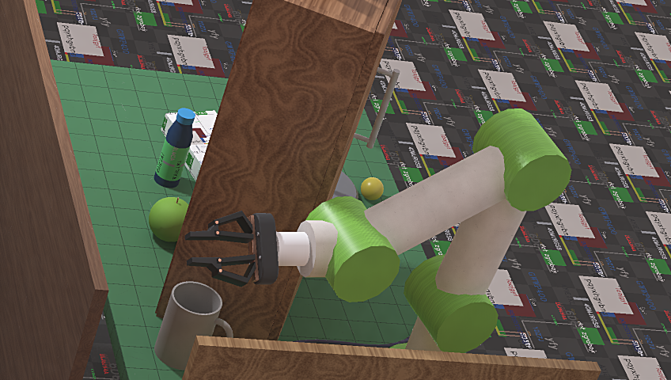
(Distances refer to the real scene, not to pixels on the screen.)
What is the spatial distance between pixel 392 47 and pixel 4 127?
7.344ft

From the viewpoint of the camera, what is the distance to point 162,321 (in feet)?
12.068

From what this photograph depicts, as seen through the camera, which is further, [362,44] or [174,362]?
[174,362]

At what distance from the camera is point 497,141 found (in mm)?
3551

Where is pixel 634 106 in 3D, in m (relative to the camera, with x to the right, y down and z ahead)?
(0.765, -0.214, 6.199)

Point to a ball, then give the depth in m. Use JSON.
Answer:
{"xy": [372, 188], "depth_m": 4.173}

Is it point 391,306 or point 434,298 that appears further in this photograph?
point 391,306

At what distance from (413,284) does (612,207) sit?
213.4 centimetres

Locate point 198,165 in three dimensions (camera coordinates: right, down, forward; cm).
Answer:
(-23.2, -4.2, 408.2)

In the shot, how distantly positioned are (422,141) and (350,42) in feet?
7.659

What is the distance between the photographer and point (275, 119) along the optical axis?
11.611ft

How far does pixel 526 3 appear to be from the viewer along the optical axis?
21.264 ft

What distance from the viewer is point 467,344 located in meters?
3.705

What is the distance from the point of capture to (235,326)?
3.747 m

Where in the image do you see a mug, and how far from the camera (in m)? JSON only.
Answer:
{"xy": [187, 321], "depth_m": 3.627}

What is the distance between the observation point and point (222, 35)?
19.367ft

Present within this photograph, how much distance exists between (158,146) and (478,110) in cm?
193.4

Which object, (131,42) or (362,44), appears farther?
(131,42)

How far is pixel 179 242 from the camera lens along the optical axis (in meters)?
3.687
